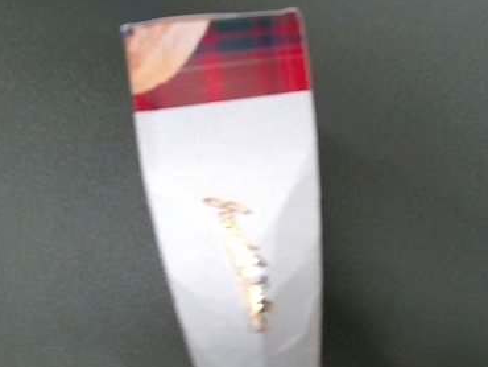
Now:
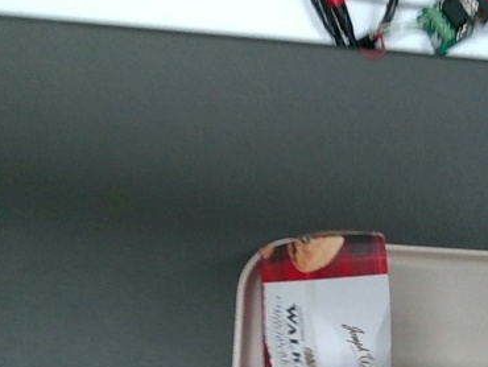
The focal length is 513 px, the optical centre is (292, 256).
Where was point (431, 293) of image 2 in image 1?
out of view
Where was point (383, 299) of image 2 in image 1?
moved
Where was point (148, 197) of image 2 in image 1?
out of view
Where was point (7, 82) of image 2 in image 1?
out of view
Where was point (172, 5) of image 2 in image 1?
out of view
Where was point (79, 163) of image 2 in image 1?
out of view
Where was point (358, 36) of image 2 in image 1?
out of view
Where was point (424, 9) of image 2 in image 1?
out of view
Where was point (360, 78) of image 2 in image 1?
out of view
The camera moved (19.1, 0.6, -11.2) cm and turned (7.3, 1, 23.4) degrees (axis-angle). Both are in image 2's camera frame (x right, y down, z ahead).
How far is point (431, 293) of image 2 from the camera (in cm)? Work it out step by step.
Same point in image 1: out of view, so can't triangulate
Depth: about 32.4 cm
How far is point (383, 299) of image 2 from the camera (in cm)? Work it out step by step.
Same point in image 1: it moved, so can't triangulate
Depth: about 23.9 cm
